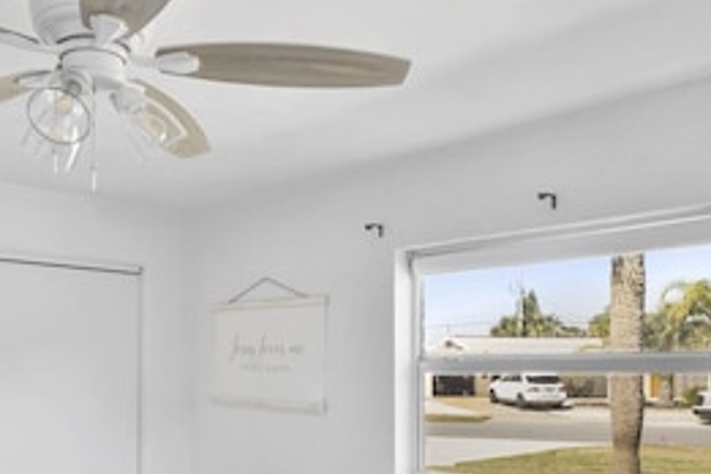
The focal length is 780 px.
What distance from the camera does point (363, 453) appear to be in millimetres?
2954

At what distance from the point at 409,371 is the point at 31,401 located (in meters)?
1.64

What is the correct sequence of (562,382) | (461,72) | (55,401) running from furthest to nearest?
1. (55,401)
2. (562,382)
3. (461,72)

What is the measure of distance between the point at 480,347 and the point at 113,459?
1.81 m

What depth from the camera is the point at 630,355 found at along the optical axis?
2.45 metres

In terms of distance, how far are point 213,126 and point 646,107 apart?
1.27 metres

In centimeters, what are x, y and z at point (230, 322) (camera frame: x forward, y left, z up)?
(357, 59, -40)

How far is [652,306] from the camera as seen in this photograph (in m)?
2.46

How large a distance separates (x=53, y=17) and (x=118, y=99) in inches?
7.2

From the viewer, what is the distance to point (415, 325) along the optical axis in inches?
118

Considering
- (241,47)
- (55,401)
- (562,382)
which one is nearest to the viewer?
(241,47)

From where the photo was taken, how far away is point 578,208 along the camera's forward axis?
2521 mm

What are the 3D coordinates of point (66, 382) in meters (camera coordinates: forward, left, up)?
(3.34, 1.30, -0.65)

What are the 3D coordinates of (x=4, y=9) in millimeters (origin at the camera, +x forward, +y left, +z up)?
(1690, 755, 478)

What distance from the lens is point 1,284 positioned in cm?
319

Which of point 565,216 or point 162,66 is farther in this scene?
point 565,216

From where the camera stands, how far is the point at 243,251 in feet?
11.7

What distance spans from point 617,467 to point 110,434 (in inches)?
86.6

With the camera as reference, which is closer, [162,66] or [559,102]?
[162,66]

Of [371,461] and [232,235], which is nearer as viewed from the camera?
[371,461]

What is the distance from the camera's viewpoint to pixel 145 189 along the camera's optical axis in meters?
3.39

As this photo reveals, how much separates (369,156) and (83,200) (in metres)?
1.35

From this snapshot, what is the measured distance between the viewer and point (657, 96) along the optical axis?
241 centimetres
